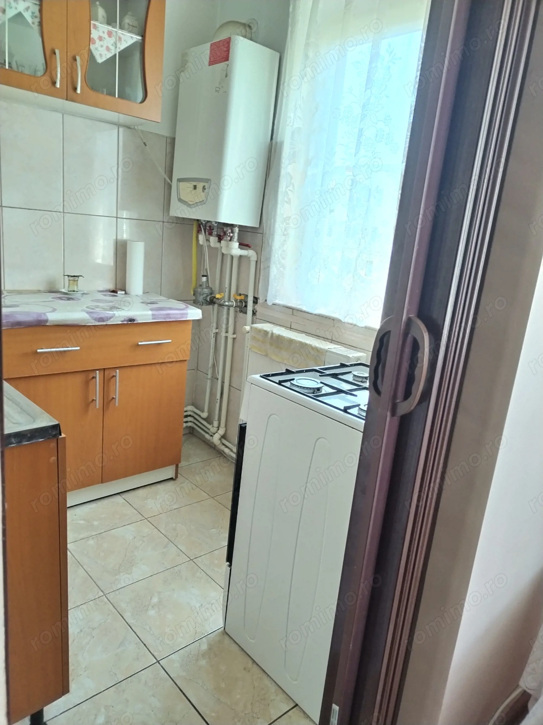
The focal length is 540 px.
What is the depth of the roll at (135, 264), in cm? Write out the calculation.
Edge pixels: (135, 241), (134, 295)
Actual span ≈ 26.2 cm
Span in pixels = √((135 − 134)² + (295 − 241)²) = 54 px
Distance = focal length × actual span / span in pixels = 540 × 26.2 / 54 = 262.0 cm
